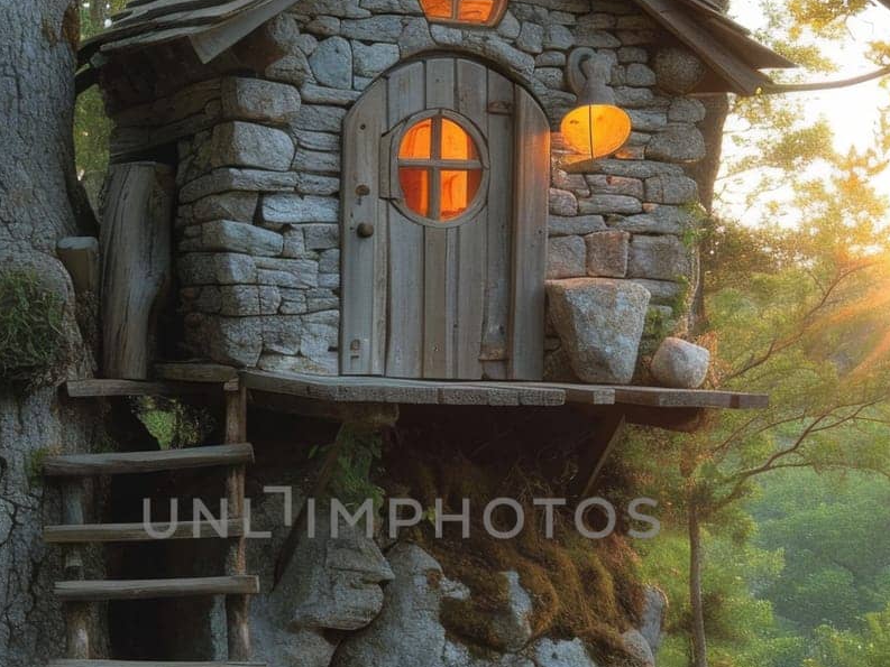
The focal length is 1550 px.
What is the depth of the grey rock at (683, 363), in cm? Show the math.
Endpoints: (649, 362), (710, 362)
Actual span ≈ 33.3 cm
Span in pixels = 710 - 649 = 61 px
Distance from the camera = focal length × actual span / span in pixels = 1550 × 33.3 / 61 = 846.1 cm
